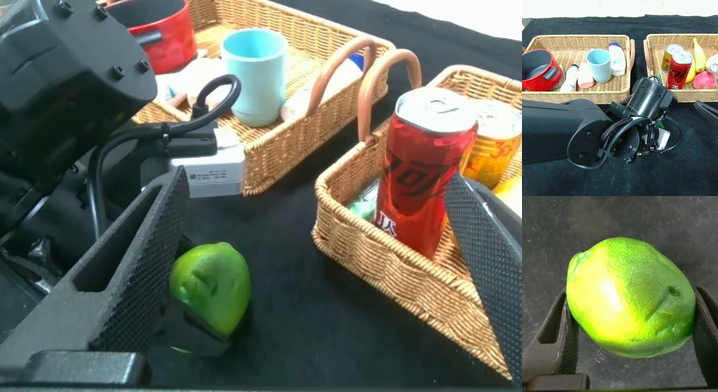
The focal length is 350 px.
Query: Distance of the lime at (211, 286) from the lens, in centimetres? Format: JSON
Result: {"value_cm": 25.7}
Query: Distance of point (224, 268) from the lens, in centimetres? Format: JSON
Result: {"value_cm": 26.6}
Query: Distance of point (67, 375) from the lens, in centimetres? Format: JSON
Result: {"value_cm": 6.4}
